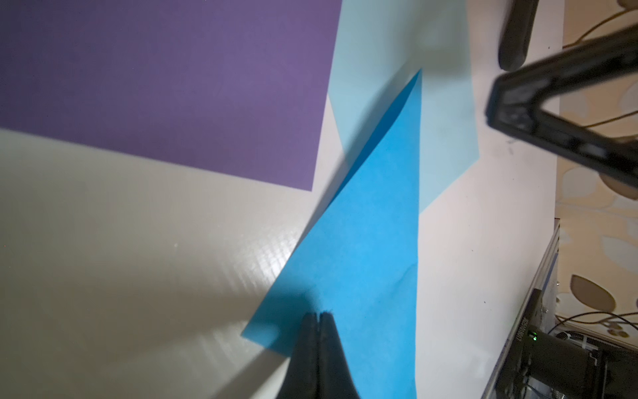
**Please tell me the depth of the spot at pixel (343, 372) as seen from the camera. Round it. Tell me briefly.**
That's 6 centimetres.

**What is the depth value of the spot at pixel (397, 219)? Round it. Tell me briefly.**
Around 12 centimetres.

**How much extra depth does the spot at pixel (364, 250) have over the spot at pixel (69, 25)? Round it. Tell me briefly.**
Roughly 6 centimetres farther from the camera.

